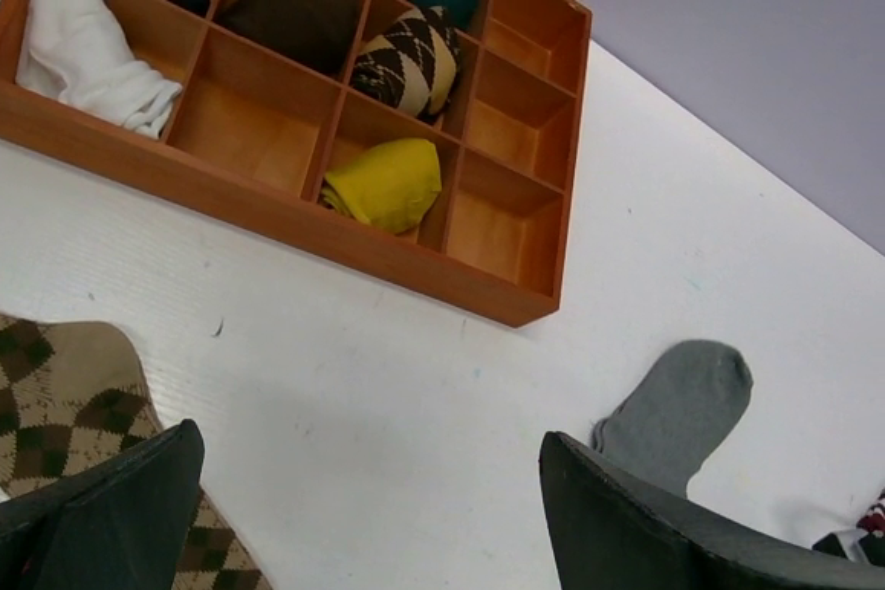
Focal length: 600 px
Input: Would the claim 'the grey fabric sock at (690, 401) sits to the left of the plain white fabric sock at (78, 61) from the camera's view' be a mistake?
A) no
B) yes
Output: B) yes
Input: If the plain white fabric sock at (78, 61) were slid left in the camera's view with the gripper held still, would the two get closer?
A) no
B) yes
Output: A) no
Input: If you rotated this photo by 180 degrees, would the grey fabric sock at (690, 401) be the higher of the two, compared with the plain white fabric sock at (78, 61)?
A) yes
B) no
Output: A) yes
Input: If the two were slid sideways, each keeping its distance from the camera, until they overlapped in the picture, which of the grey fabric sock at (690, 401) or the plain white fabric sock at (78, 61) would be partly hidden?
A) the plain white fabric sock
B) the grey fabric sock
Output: B) the grey fabric sock
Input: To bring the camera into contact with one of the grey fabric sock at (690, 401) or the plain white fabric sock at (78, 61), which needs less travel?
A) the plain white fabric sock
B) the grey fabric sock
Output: A) the plain white fabric sock
